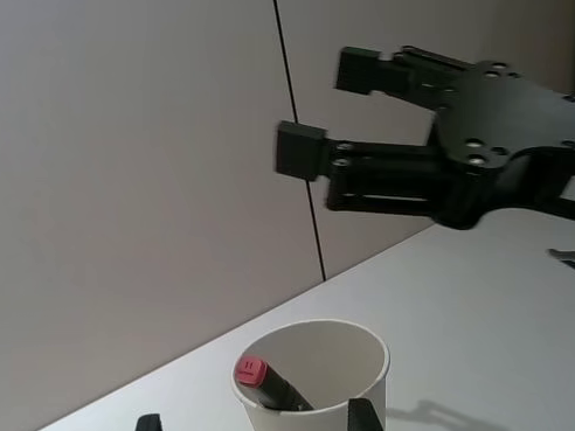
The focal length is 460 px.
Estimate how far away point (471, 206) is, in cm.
15.0
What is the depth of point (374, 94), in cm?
56.1
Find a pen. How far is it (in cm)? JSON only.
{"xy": [275, 393], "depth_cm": 21.9}
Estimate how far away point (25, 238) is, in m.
0.404
